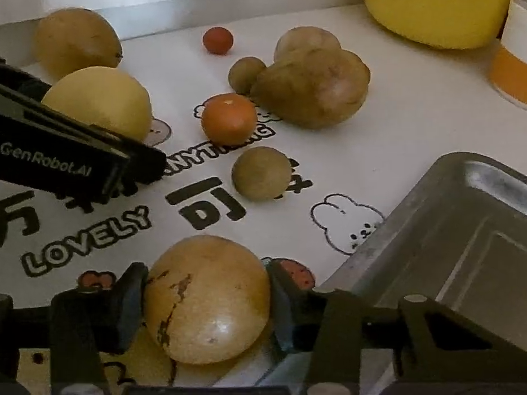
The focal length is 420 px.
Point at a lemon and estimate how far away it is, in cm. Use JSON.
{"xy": [102, 97], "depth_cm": 19.1}
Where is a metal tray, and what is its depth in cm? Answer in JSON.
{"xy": [481, 239], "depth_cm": 19.3}
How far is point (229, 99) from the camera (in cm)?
23.8
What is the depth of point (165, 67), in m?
0.319
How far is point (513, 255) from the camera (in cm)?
18.4
